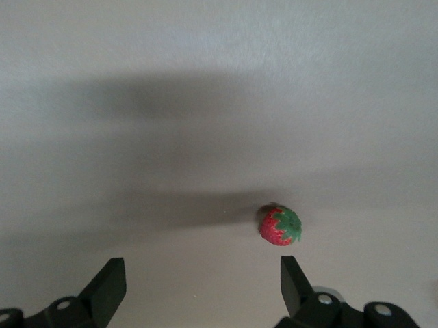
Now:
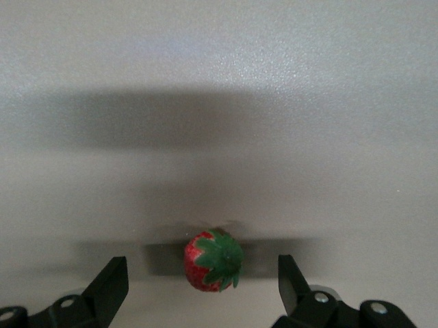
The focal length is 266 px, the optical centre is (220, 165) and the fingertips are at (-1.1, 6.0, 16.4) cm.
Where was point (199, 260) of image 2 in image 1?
[277, 226]
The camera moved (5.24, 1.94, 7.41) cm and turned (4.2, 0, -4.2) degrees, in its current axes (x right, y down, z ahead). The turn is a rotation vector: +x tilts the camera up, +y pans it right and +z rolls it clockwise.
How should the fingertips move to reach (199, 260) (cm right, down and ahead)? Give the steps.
Match in image 1: (277, 226)
Lens distortion: small
Without the rotation = (277, 226) rotated by (-4.2, 0, 4.2) degrees = (273, 251)
Parallax in x = 273 - 199 = 74 px
Pixels from centre = 273 - 220 = 53 px
Depth = (focal length · move right - pixels from centre · move ahead) / parallax = (266 · 5.24 - 53 · 7.41) / 74 = (1393.84 - 392.73) / 74 = 1001.11 / 74 = 13.5 cm
Right of the camera = (x - centre x) · depth / focal length = (199 - 220) · 13.5 / 266 = -1.1 cm
Down from the camera = (y - centre y) · depth / focal length = (260 - 165) · 13.5 / 266 = 4.8 cm
Offset = (right, down, depth) - fingertips = (-1.1, 4.8, 13.5) - (-1.1, 6.0, 16.4) = (0.0, -1.2, -2.9) cm
Is that point where the fingertips would close? maybe
